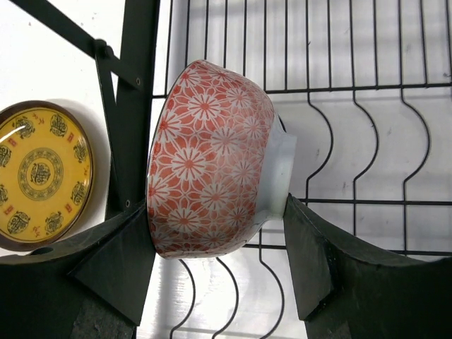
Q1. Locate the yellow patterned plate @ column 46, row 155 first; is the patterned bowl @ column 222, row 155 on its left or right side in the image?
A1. right

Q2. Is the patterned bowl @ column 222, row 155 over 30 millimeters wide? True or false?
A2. true

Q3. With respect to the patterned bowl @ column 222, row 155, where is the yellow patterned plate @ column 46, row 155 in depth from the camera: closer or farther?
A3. farther

